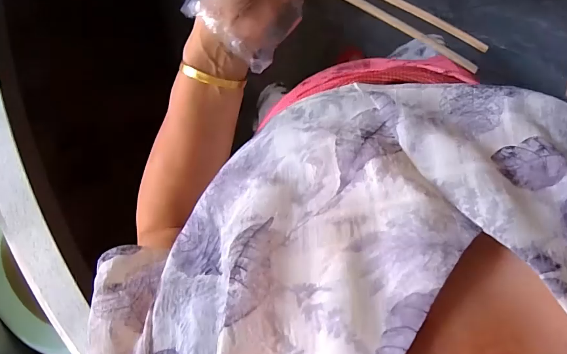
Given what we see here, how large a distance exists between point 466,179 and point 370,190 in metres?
0.045

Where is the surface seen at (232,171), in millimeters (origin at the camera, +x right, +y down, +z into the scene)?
(-29, -3, 227)

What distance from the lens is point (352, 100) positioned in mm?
223

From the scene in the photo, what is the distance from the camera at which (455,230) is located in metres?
0.152

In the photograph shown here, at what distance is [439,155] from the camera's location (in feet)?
0.607

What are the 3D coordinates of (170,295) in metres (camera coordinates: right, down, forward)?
(-0.062, 0.060, 0.204)

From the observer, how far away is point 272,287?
159mm

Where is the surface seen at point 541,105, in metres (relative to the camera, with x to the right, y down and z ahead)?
(0.147, -0.045, 0.199)

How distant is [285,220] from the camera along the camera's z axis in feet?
0.611

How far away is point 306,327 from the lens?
146 mm

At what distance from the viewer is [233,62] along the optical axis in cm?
32.3

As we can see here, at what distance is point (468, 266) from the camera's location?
146mm

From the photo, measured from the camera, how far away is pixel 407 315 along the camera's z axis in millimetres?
134

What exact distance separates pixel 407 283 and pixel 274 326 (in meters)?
0.054
